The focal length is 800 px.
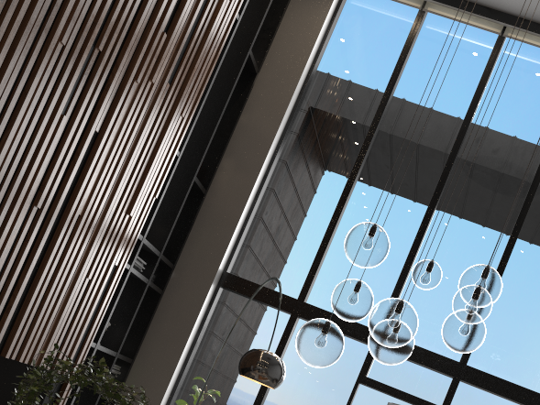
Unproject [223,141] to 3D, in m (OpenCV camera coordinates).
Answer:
(-0.47, -0.59, 8.44)

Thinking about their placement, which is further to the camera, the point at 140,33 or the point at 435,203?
the point at 435,203

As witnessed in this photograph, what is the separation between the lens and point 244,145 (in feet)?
27.7

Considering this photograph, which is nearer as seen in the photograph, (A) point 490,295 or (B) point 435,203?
(A) point 490,295

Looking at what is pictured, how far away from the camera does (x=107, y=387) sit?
1.97 meters

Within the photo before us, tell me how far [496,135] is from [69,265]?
4638mm

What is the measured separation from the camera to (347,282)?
4385 millimetres

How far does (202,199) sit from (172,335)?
1.40 metres

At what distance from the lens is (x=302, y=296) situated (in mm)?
7988

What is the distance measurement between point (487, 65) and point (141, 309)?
13.9 feet

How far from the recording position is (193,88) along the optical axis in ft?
22.4

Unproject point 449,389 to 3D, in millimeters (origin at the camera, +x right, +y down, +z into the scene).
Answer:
(1720, 1760, 7448)

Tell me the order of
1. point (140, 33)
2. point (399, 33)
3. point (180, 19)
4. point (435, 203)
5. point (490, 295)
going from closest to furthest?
point (490, 295)
point (140, 33)
point (180, 19)
point (435, 203)
point (399, 33)

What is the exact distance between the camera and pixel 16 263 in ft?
16.8

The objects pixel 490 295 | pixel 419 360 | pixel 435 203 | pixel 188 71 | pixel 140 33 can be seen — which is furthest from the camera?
pixel 435 203

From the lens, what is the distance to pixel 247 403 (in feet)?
25.7

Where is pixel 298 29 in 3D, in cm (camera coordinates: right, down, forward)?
(30, -171, 875)

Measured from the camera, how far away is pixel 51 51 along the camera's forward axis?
4854mm

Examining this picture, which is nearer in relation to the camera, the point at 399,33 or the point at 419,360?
the point at 419,360

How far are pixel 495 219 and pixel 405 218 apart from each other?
89 centimetres

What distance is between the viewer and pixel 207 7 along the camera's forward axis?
6644 millimetres

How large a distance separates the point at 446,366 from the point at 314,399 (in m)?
1.34

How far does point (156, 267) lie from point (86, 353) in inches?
56.7
